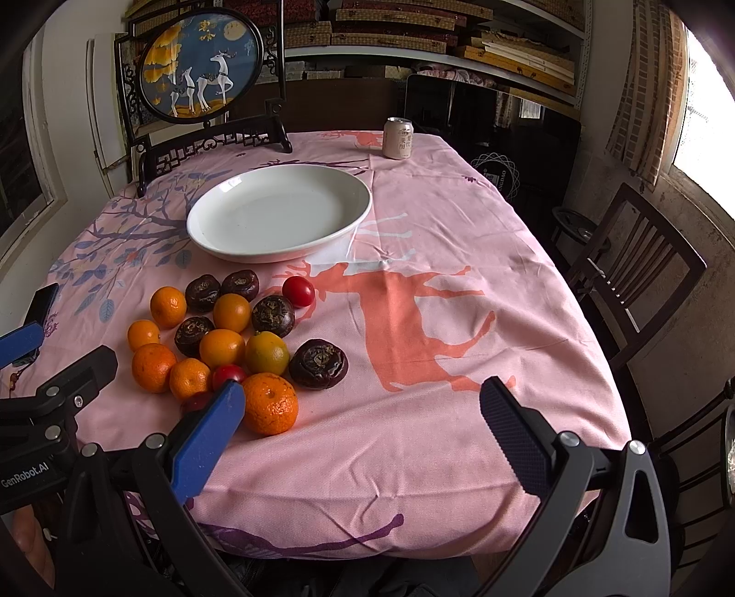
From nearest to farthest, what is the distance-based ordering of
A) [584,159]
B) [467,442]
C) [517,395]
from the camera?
[467,442]
[517,395]
[584,159]

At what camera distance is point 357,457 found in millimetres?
169

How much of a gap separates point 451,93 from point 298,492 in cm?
140.7

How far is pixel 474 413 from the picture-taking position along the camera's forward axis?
0.193 meters

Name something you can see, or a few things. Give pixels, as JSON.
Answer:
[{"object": "dark wooden chair", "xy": [634, 262]}, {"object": "empty white plate", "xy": [349, 230]}]

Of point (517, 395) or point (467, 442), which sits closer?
point (467, 442)

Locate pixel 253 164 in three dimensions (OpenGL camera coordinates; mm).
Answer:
(-234, 289, -521)

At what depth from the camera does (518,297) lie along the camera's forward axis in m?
0.282

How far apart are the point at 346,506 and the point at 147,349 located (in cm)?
19.5

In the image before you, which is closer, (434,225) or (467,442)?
(467,442)

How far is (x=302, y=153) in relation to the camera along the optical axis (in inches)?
22.38

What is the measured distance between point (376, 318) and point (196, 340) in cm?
16.5

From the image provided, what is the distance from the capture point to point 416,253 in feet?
1.082

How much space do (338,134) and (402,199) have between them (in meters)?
0.425

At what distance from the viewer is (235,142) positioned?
1.858 feet

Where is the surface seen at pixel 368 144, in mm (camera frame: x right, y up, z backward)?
(12, 388, -629)

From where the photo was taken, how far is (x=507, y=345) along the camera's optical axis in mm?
240

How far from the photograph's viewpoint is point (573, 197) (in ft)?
3.845
